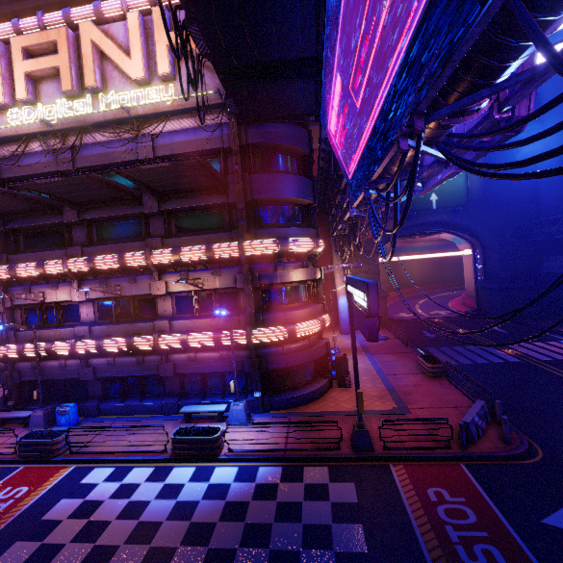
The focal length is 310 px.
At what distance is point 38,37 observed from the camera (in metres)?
15.6

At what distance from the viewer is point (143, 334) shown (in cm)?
1769

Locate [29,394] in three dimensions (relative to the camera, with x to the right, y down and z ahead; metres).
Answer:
(-15.93, 7.09, 19.14)

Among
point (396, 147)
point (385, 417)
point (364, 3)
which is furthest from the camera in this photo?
point (385, 417)

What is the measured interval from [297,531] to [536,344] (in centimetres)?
2649

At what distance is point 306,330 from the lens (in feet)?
56.0

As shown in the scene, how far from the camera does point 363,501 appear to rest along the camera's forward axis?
10.5 m

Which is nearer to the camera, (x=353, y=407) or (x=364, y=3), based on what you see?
(x=364, y=3)

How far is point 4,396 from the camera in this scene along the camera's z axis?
62.2 feet

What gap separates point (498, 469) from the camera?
38.1 ft

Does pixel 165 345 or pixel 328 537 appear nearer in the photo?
pixel 328 537

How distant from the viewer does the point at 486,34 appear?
484 centimetres

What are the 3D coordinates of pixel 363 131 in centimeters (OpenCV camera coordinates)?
(256, -473, 967)

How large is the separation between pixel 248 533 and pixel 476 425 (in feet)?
33.1

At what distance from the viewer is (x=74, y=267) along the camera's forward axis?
17.0m

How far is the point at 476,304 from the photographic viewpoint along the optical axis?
41.1m

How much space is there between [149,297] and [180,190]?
6.58 m

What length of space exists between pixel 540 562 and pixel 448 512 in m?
2.20

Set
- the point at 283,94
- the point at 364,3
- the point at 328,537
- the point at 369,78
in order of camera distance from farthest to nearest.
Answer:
the point at 283,94 → the point at 328,537 → the point at 369,78 → the point at 364,3

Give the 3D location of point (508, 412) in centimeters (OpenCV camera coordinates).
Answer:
(1113, 641, 1555)

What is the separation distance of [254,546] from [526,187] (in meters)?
42.8

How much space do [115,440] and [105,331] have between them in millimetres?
6422

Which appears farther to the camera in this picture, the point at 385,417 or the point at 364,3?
the point at 385,417
